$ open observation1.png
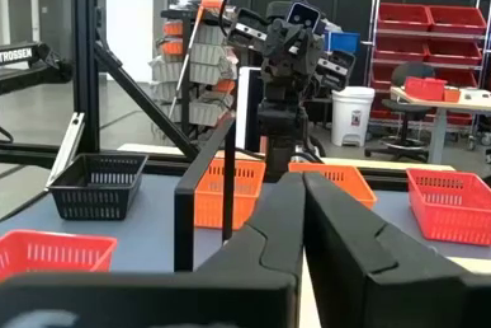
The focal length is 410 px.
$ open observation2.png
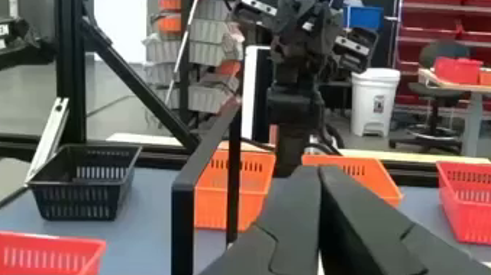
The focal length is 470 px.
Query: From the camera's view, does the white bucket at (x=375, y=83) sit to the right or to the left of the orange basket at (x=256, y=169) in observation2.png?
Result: right
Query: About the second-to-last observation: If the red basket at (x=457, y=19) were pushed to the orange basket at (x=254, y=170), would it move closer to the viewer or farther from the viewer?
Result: closer
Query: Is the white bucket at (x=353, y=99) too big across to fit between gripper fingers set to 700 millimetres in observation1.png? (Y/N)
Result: N
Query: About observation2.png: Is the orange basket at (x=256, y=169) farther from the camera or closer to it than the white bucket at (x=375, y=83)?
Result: closer
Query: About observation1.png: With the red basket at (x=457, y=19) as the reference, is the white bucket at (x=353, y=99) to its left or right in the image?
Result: left
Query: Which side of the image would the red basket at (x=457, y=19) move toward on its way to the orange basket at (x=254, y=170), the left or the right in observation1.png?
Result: left
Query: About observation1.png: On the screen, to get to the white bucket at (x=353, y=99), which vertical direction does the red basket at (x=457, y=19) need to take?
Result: down
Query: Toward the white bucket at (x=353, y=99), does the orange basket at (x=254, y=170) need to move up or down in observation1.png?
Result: up
